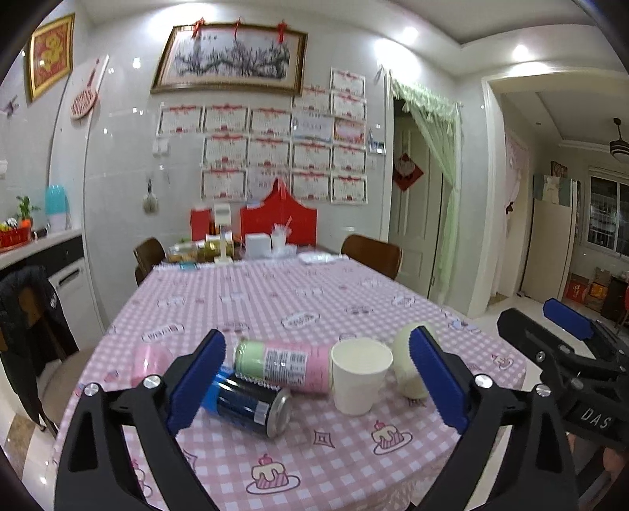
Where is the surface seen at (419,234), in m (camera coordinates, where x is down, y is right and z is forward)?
(-0.220, 1.084, 2.358)

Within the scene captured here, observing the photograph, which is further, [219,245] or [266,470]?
[219,245]

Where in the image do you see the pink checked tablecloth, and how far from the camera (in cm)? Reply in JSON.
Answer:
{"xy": [314, 454], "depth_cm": 20.0}

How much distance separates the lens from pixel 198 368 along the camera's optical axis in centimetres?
8.3

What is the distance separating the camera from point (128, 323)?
40.7cm

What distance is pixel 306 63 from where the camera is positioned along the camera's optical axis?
4.189 ft

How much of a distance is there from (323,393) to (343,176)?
4.812 feet

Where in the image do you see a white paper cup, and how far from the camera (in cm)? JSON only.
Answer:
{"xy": [361, 376], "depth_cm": 23.3}

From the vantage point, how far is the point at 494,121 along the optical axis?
1533 mm

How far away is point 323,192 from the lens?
5.058 ft

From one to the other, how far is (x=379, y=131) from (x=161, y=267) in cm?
162.9

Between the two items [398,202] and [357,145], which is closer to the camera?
[357,145]

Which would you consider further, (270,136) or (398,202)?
(398,202)

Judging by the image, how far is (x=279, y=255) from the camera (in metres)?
1.021

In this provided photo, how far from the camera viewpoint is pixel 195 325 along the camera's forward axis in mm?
453

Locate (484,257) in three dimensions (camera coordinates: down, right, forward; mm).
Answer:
(7, 1565, 1845)

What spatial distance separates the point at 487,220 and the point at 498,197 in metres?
0.264

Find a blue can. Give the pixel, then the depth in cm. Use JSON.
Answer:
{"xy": [250, 405], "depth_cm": 21.0}

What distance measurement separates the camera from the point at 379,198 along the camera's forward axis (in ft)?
5.610

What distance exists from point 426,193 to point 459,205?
14.11 inches
